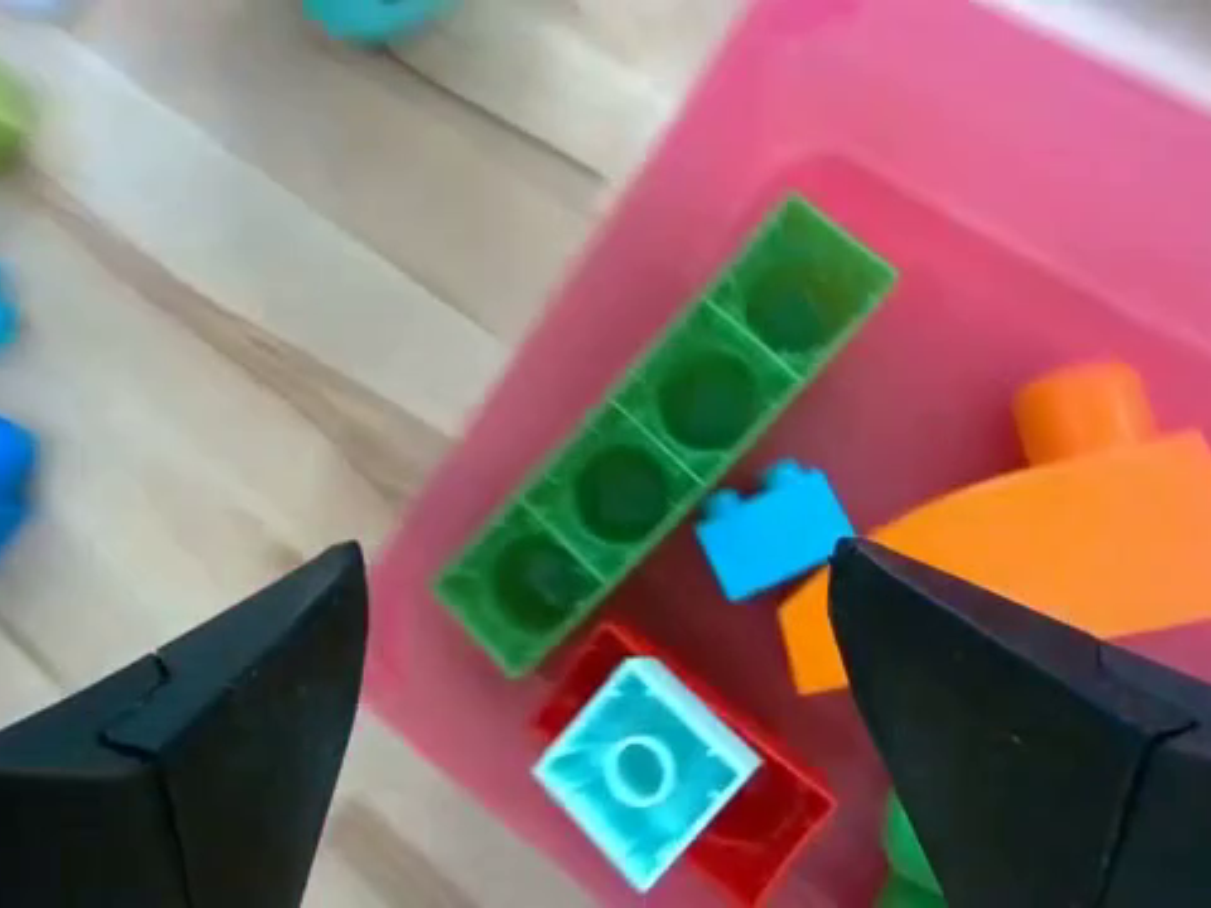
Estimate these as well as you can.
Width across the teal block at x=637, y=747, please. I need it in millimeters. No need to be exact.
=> About 32 millimeters, judging by the image.
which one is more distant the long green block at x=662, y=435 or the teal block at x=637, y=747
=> The long green block is farther.
